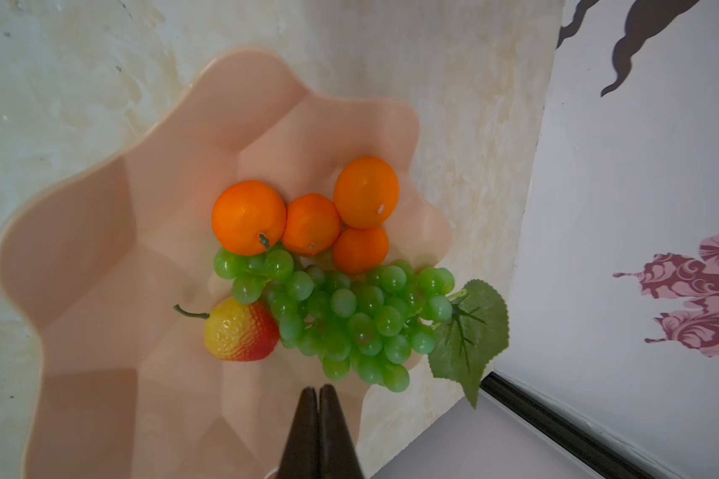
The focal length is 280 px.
Pushing the strawberry @ 241,329 leftward: does that bring it nearer the image centre?
(A) no
(B) yes
Answer:
(A)
In the image, which direction should the small orange fruit @ 367,185 be nudged to increase its distance from the strawberry @ 241,329, right or left?
(A) left
(B) right
Answer:
(B)
If you push the fruit bowl @ 159,415 toward the centre of the photo, on which side of it are you, left or right?
(A) right
(B) left
Answer:
(B)
